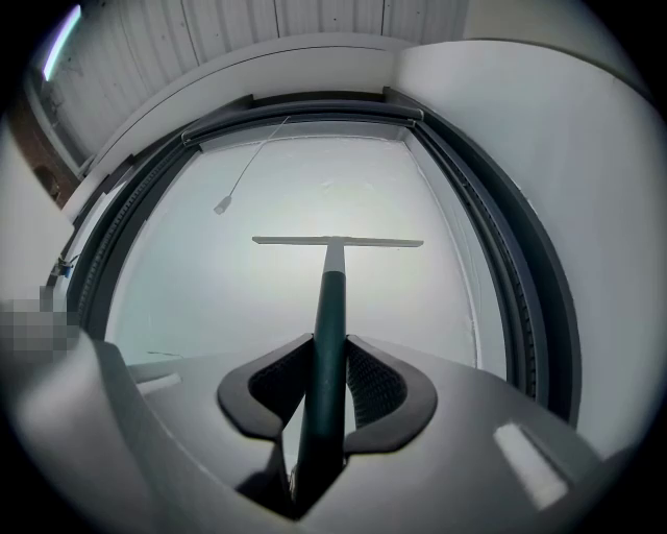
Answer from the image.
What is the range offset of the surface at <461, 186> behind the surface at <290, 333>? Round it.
4 centimetres.
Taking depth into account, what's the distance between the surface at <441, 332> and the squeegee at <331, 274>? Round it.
17 centimetres.
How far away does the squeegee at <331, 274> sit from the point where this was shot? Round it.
12 centimetres.
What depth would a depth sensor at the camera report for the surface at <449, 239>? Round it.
24 centimetres.
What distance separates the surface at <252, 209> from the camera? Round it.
28 centimetres.
